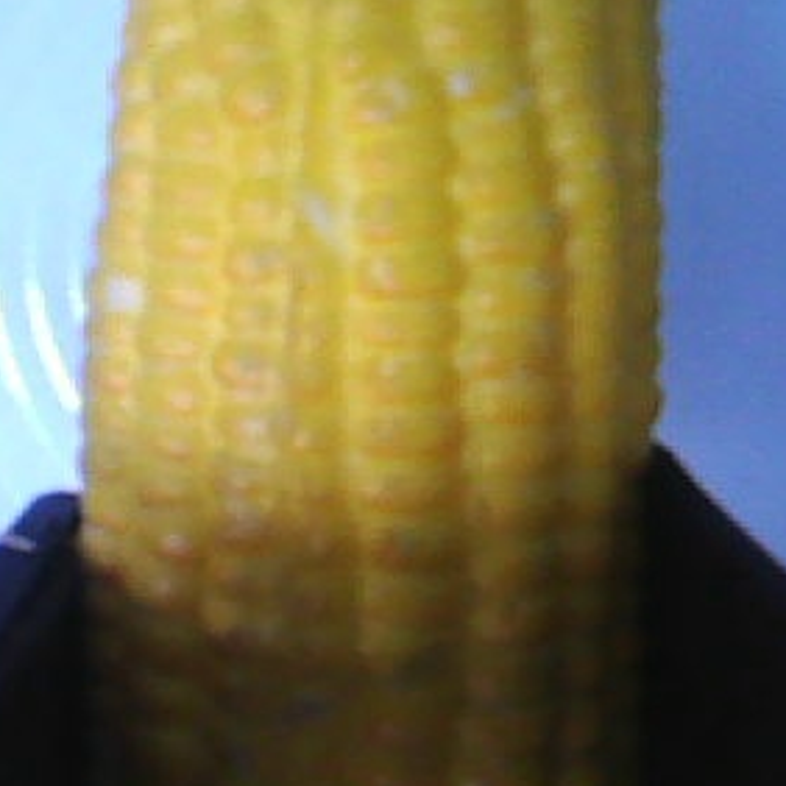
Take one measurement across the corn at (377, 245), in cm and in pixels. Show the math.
Real span ≈ 4.2 cm
Edges: (98, 245), (656, 245)
Span in pixels = 656 − 98 = 558 px
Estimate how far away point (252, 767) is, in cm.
9.0
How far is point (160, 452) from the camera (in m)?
0.097
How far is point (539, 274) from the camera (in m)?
0.094
